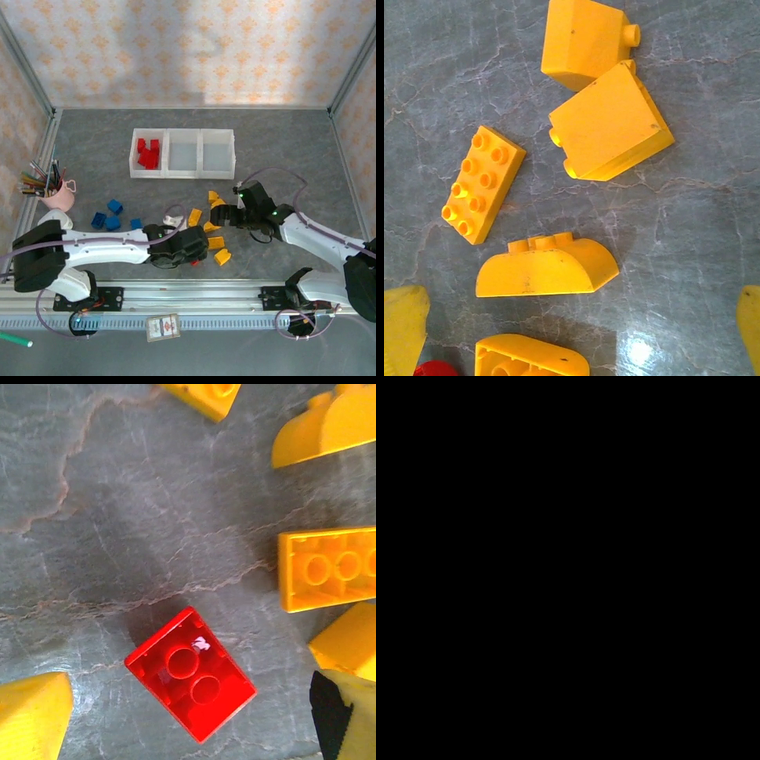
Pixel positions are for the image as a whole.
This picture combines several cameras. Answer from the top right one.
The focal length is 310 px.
[request] left shift needed to align gripper with the upturned brick seen at <529, 357>? Return a boolean.
[reply] True
[request] left shift needed to align gripper with the curved brick seen at <547, 270>? Return a boolean.
[reply] True
[request] Up-down offset from the TCP line to the upturned brick seen at <529, 357>, per the wrist camera in meters?
[reply] 0.067 down
[request] If the gripper moves 0.054 m in the direction it points, is it still short of the curved brick seen at <547, 270>, or not? Return a boolean.
[reply] False
